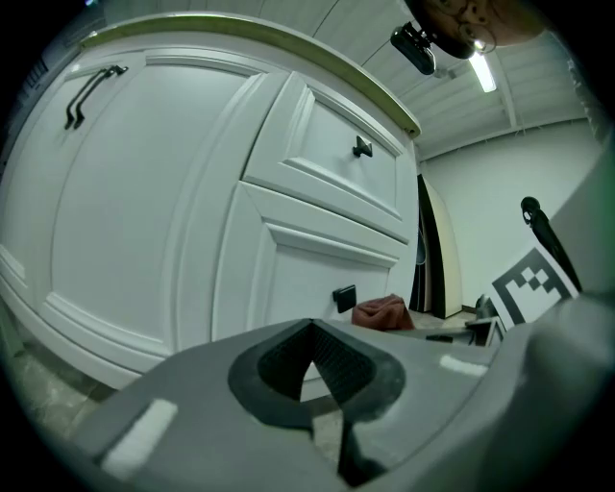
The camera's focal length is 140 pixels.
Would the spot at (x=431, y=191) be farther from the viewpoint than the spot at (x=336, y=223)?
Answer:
Yes.
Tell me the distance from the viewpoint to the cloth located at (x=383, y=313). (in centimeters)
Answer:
14.1 cm.
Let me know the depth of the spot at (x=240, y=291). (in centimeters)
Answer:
12.4 cm.
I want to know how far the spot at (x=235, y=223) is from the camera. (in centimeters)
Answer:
12.3 cm.
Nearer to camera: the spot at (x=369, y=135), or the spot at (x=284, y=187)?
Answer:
The spot at (x=284, y=187).
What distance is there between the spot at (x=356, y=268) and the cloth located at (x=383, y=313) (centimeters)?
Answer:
6.9 cm.
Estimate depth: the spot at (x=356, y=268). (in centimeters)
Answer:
19.2 cm.
